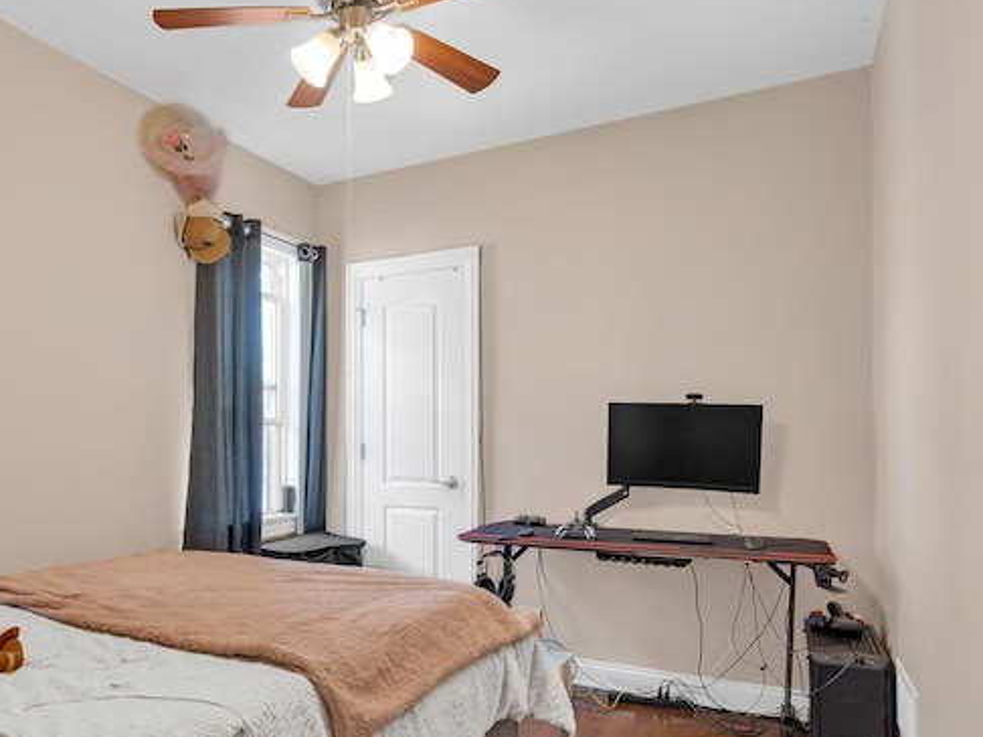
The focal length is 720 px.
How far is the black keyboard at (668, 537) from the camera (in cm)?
306.8
